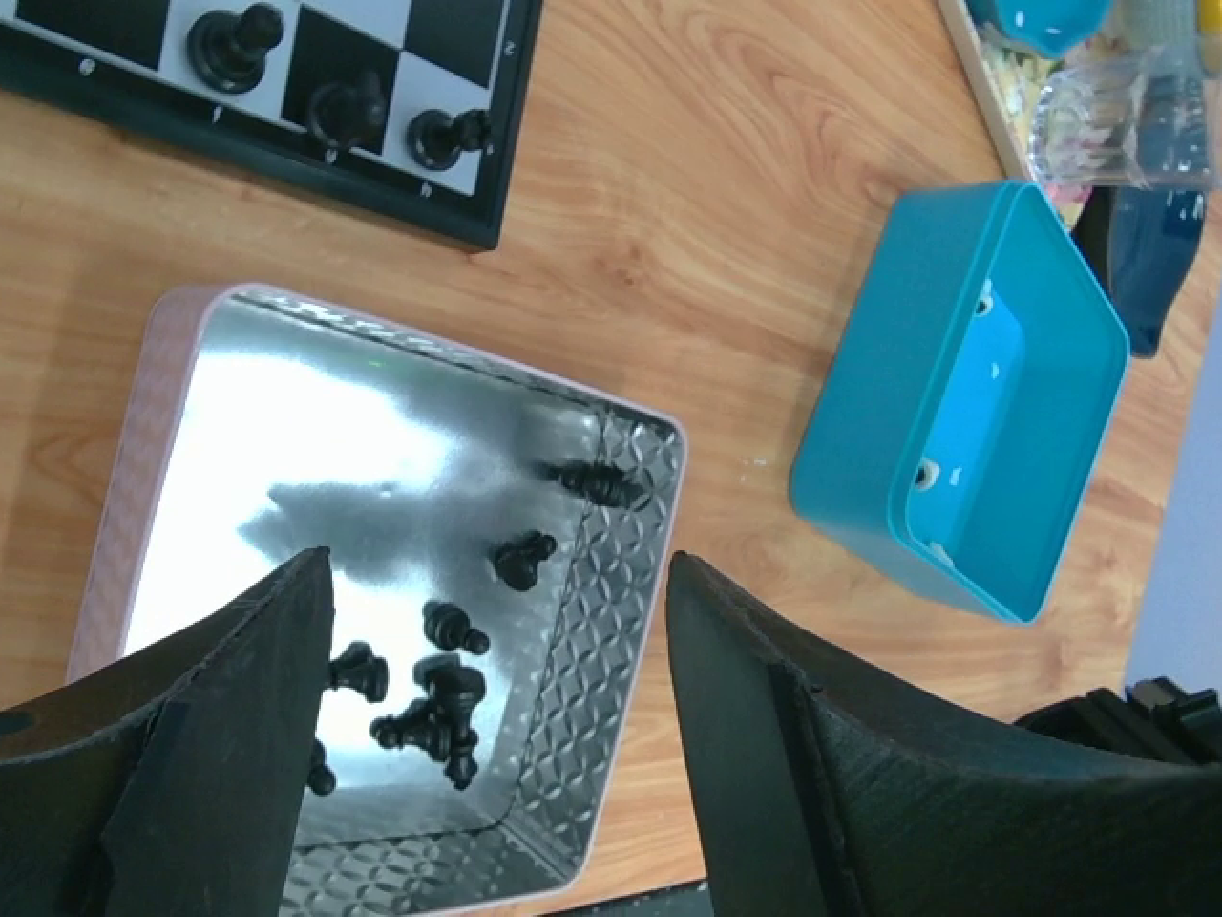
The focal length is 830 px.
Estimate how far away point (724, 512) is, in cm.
38.3
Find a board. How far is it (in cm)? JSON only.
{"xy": [94, 56], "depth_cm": 19.5}
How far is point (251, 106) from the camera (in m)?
0.217
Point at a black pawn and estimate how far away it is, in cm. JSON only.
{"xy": [516, 558], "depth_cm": 30.0}
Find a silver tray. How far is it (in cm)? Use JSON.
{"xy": [337, 430], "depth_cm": 26.2}
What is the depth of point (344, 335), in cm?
25.8
